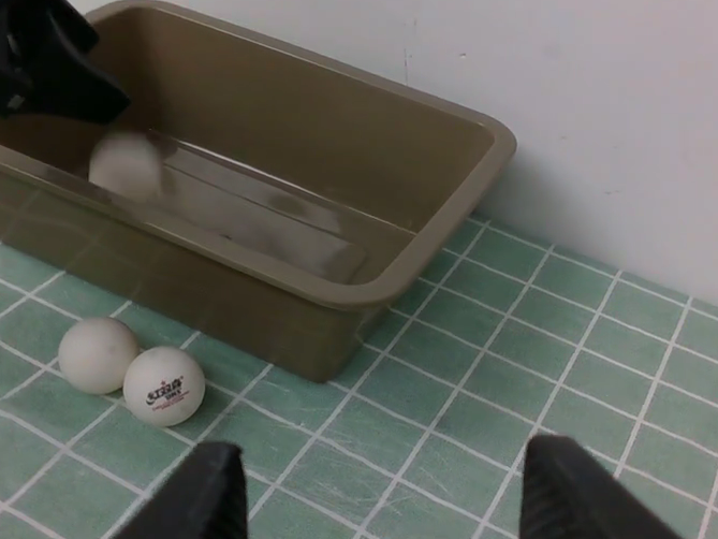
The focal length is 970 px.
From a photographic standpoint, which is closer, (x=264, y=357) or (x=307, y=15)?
(x=264, y=357)

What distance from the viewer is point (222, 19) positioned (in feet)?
2.227

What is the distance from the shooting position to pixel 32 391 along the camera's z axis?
50.7 centimetres

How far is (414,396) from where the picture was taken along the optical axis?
54.4 centimetres

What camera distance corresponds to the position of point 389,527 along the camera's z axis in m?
0.470

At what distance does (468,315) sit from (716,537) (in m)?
0.192

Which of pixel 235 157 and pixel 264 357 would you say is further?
pixel 235 157

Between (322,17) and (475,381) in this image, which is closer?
(475,381)

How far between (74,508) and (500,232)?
359mm

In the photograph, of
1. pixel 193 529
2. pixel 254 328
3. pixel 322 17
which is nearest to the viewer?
pixel 193 529

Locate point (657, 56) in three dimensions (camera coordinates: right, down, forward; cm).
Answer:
(18.0, -12.9, 59.0)

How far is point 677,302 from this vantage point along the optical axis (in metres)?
0.651

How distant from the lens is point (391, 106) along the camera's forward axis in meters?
0.641

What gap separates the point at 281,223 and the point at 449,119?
13.1 centimetres

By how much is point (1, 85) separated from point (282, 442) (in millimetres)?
220

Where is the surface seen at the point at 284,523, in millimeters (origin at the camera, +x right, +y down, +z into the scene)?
(-35, 120, 463)

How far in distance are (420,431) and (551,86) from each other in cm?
25.0

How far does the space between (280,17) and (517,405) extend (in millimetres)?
333

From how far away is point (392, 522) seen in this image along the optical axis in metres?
0.472

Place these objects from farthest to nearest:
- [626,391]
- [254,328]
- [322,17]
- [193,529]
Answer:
[322,17]
[626,391]
[254,328]
[193,529]

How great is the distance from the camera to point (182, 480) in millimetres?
104

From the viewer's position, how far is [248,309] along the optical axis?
516mm

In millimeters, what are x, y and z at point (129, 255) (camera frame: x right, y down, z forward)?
(-126, -8, 532)
